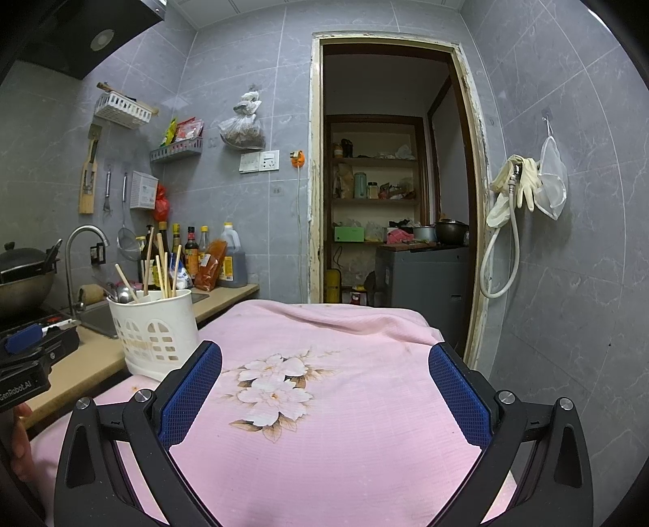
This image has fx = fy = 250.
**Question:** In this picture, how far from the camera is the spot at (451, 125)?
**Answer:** 136.2 cm

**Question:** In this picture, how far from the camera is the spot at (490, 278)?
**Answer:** 86.2 cm

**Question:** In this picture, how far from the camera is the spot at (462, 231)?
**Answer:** 125.8 cm

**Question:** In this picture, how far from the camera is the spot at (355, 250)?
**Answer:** 223.3 cm

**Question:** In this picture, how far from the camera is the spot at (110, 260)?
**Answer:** 72.1 cm

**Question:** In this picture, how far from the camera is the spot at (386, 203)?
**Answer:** 216.5 cm

